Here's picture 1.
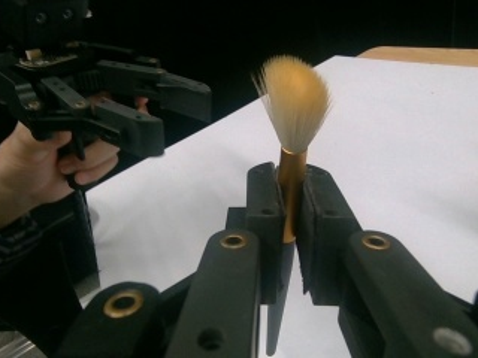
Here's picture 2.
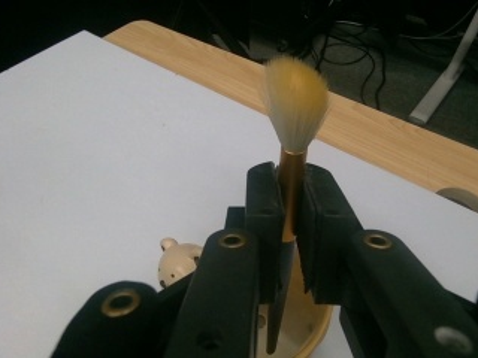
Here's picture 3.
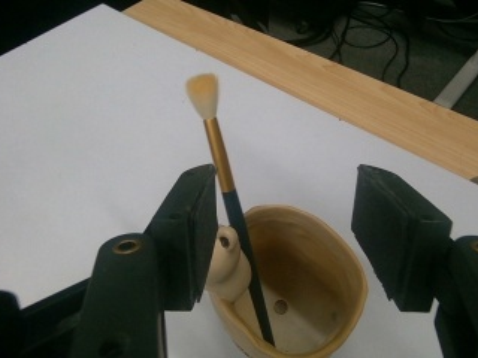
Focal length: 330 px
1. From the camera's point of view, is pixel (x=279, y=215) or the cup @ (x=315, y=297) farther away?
the cup @ (x=315, y=297)
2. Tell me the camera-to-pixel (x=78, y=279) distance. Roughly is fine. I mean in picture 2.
approximately 10 in
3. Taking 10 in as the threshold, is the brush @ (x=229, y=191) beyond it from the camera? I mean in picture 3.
no
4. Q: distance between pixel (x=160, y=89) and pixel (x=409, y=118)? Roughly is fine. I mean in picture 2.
approximately 47 in
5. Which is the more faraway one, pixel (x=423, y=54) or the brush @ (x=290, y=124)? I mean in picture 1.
pixel (x=423, y=54)
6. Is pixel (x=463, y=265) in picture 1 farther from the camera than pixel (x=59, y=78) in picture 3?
no
